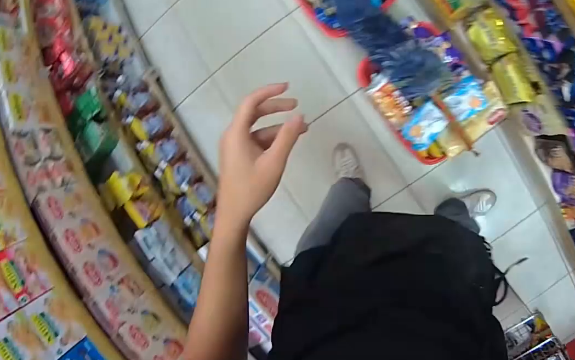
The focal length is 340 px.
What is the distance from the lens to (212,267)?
0.33 m

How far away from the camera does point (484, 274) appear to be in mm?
366

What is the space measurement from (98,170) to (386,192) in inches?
39.36

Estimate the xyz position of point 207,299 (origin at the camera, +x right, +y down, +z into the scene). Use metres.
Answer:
(-0.085, 0.121, 0.328)

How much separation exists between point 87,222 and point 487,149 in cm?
131.9

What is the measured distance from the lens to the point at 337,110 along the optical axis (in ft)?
3.90

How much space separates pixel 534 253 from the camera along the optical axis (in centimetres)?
100.8

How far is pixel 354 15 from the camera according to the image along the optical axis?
2.782ft

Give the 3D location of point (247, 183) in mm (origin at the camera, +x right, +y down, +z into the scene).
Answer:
(-36, 4, 306)

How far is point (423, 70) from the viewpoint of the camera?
0.71 m

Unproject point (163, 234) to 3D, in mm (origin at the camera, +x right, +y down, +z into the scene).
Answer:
(-368, 164, 944)

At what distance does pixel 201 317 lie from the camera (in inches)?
12.87

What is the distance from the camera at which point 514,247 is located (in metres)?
1.03

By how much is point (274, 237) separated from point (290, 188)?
0.657 ft

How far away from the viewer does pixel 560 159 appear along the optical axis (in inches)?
30.59
